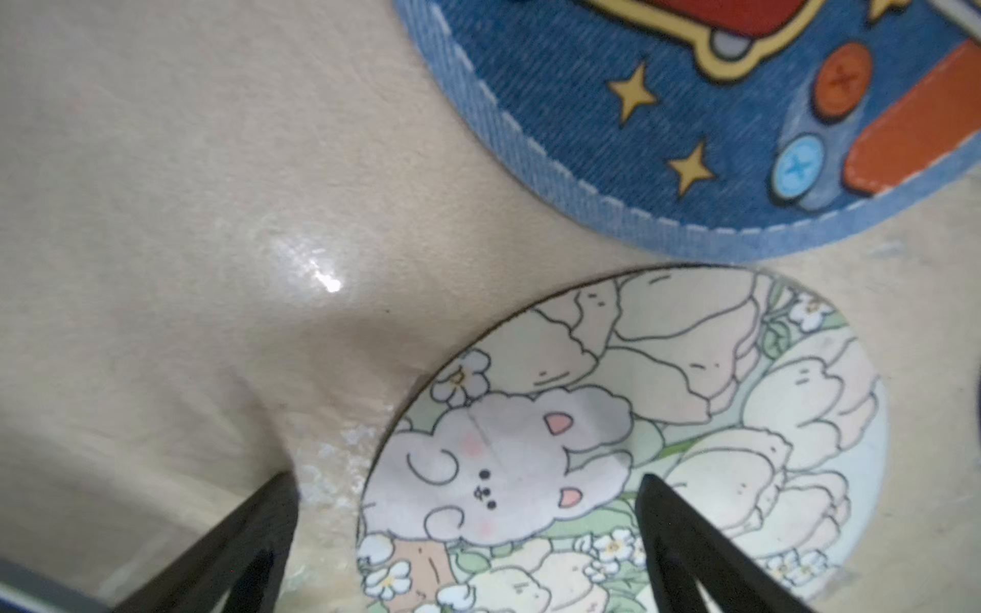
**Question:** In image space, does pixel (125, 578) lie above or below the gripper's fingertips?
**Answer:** Below

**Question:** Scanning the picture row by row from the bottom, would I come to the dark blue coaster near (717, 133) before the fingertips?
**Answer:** No

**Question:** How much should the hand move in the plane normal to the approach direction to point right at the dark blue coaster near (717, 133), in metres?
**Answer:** Right: 0.047 m, up: 0.085 m

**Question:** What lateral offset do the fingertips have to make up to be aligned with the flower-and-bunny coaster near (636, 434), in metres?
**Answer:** Right: 0.043 m

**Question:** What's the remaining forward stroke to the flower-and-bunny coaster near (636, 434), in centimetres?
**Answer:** 0.6 cm

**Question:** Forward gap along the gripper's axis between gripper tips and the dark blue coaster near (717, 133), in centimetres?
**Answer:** 1.2 cm

